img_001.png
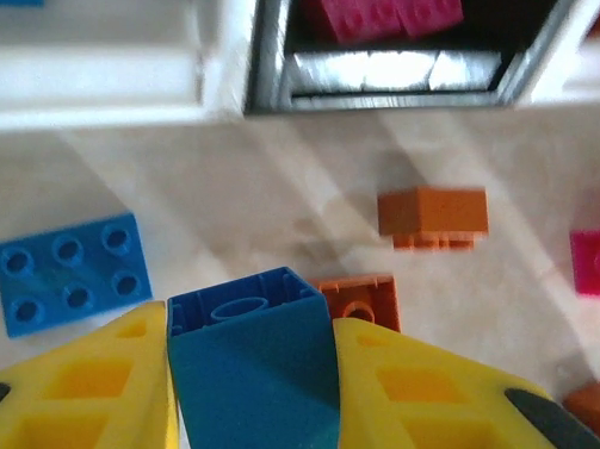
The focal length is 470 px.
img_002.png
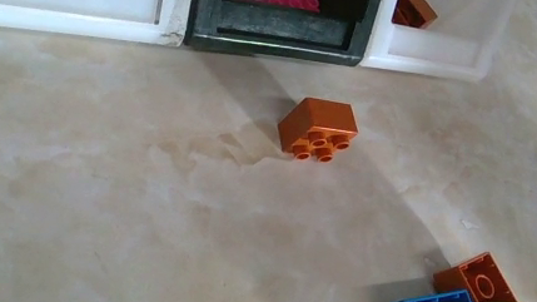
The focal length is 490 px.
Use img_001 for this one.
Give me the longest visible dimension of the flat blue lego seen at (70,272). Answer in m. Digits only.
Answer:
0.047
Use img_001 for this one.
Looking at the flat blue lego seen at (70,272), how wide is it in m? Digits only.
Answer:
0.030
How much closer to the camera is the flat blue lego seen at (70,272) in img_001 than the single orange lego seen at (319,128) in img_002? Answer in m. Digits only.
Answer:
0.108
